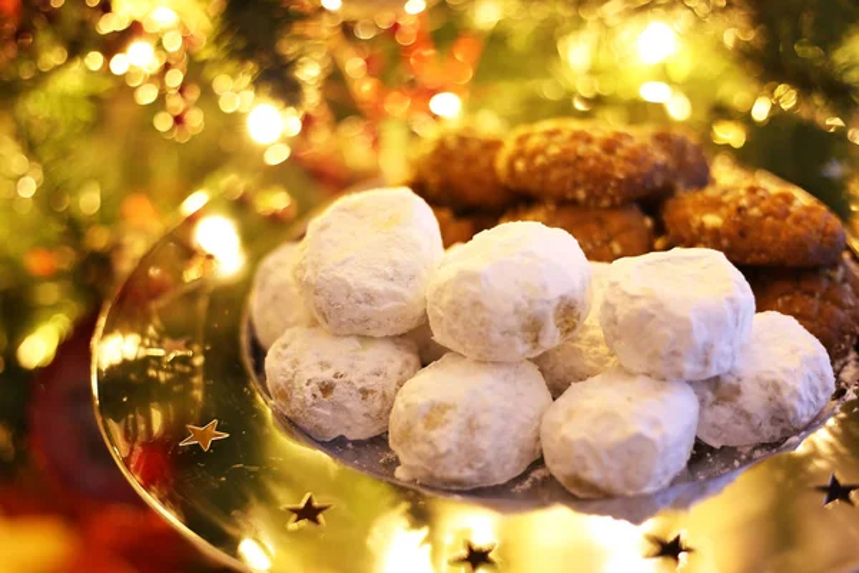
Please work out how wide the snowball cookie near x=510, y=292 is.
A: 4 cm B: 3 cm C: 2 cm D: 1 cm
A
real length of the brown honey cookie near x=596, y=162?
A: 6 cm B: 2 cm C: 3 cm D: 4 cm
A
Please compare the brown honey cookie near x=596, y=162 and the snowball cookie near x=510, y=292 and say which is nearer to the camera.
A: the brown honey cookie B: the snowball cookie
B
